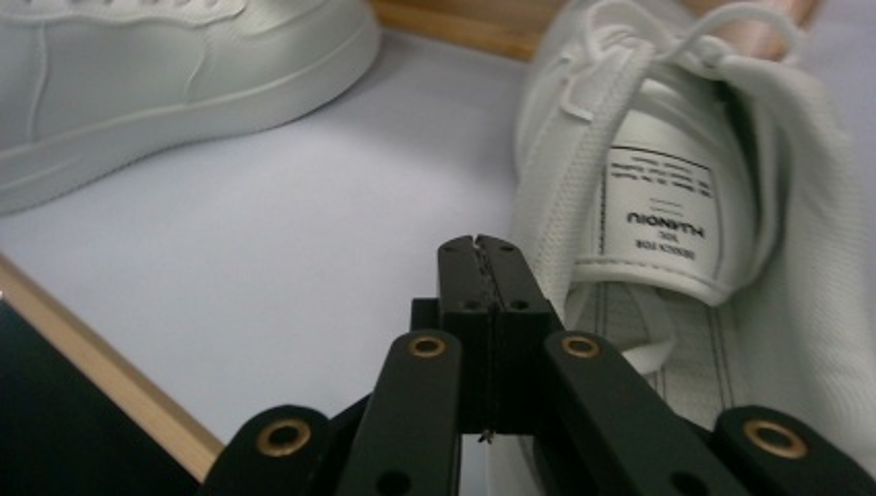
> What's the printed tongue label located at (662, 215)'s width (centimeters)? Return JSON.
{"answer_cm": 4}
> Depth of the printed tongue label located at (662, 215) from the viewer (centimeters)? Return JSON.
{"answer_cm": 15}
